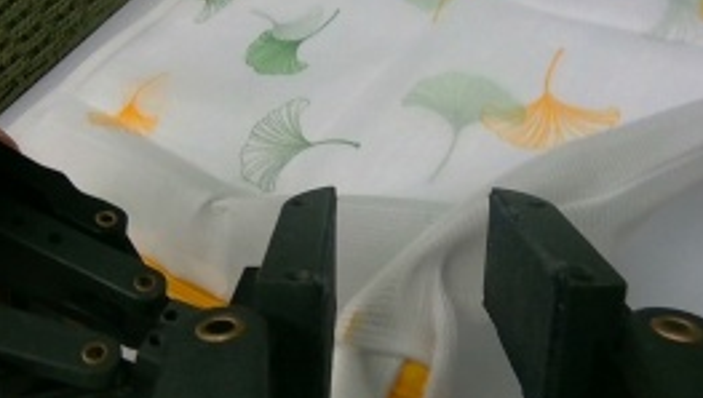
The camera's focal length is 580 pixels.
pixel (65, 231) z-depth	144 mm
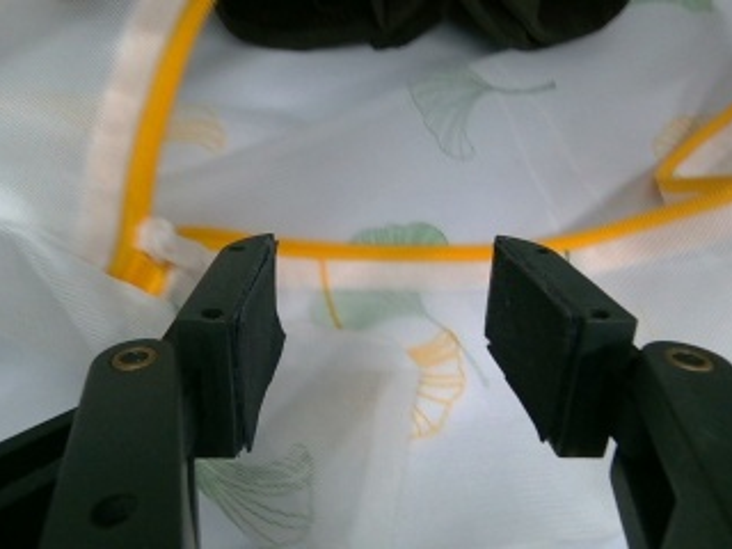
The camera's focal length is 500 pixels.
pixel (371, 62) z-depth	184 mm
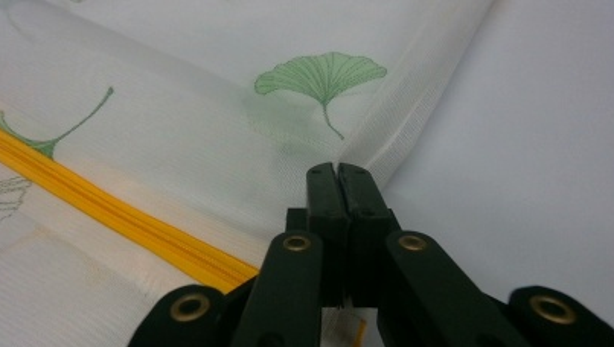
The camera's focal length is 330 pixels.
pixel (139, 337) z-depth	51 mm
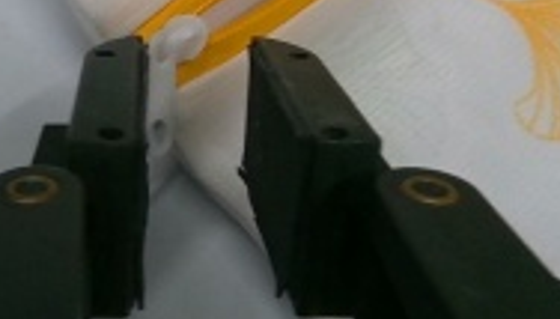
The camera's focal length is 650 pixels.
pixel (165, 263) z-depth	117 mm
